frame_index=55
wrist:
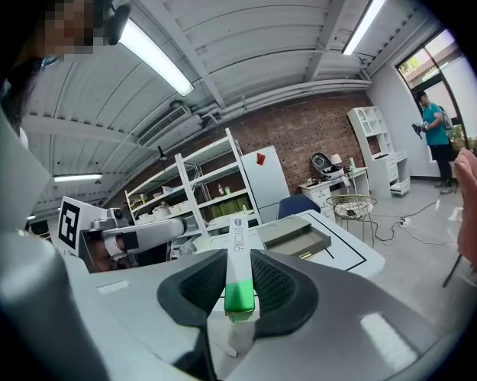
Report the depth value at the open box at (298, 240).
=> About 0.45 m.
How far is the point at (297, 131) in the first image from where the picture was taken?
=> About 2.03 m.
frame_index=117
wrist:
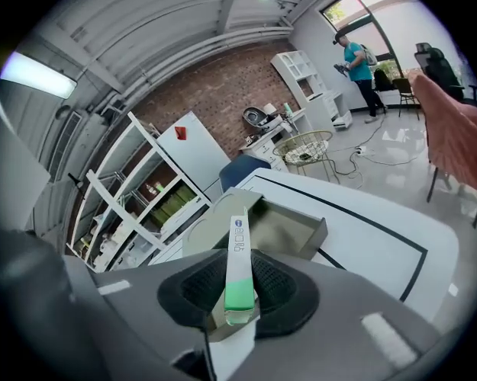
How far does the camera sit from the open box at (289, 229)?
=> About 0.19 m.
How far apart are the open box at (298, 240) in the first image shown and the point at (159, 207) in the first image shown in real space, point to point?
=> About 2.53 m.
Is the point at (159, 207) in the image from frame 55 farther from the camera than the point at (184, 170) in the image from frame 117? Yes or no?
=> Yes.
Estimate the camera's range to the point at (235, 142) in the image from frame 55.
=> About 2.08 m.
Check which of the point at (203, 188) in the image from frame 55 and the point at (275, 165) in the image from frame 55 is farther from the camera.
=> The point at (203, 188) in the image from frame 55.
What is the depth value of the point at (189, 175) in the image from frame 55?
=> About 2.51 m.
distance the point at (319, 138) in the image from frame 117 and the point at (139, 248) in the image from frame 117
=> About 3.24 m.
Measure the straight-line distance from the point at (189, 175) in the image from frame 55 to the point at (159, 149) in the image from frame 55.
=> About 0.86 m.
